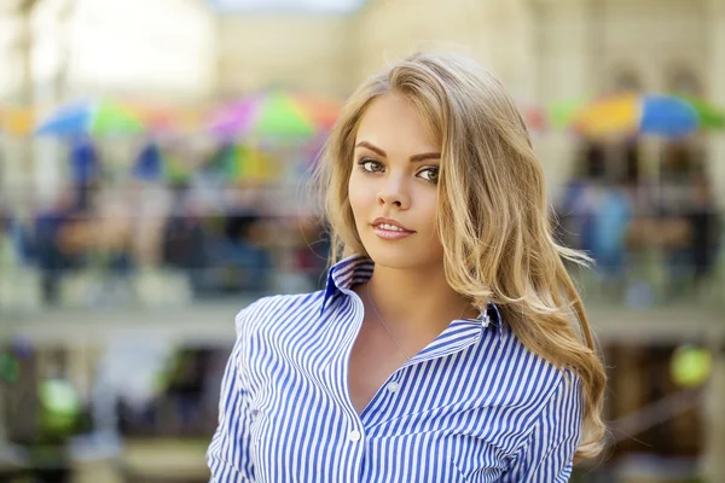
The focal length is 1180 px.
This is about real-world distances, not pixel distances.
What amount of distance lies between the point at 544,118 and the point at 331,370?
48.8 feet

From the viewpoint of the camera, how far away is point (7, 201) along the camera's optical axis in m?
14.4

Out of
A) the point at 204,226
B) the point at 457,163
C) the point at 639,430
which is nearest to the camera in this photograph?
the point at 457,163

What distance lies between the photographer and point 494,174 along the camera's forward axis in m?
2.09

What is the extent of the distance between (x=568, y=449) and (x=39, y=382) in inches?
793

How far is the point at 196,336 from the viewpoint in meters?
15.0

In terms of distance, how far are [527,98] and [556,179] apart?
182cm

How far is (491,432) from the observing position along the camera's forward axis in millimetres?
2062

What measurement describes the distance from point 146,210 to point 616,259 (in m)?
5.46

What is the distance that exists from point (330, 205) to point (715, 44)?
17646 mm

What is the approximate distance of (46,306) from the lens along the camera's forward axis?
1439 centimetres

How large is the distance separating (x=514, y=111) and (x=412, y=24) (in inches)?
1443

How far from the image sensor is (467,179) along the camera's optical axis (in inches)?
81.0

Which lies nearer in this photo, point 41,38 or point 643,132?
point 643,132

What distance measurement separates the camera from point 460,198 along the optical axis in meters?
2.02

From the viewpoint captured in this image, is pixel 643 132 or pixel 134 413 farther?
pixel 134 413

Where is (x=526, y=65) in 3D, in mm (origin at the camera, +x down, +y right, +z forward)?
(-3471, 3232, 23281)

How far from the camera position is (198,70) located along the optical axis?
197 ft

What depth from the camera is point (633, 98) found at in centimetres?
1491

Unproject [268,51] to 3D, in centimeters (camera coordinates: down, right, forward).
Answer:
(-1148, -565, 7112)

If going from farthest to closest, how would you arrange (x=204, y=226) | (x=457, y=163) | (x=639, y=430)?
1. (x=639, y=430)
2. (x=204, y=226)
3. (x=457, y=163)

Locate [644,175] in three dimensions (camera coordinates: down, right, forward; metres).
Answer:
(-1.19, 5.10, 21.31)
